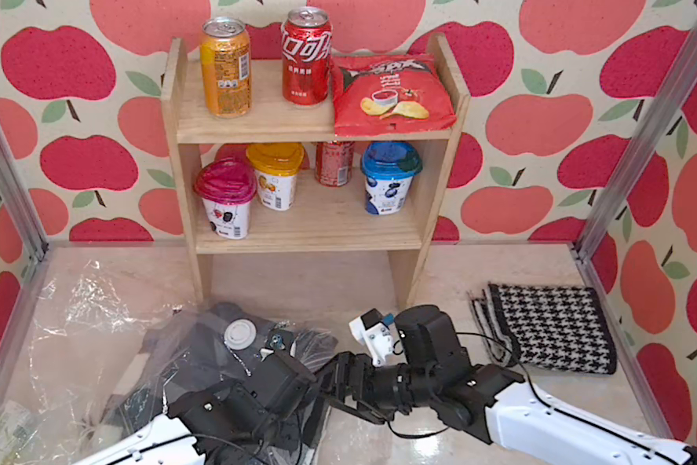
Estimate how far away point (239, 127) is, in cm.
78.0
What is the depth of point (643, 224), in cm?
108.7
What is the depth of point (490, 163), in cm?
113.3
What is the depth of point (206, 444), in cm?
54.7
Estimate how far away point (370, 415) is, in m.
0.772
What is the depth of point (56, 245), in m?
1.245
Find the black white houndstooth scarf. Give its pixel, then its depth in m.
(567, 327), 1.042 m
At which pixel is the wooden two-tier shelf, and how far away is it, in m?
(332, 217), 0.986 m
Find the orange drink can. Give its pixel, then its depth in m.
(228, 66), 0.729 m
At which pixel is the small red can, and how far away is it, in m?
(333, 162), 0.982 m
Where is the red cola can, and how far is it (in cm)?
(307, 33), 73.2 cm
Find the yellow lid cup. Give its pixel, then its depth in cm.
(275, 166), 92.0 cm
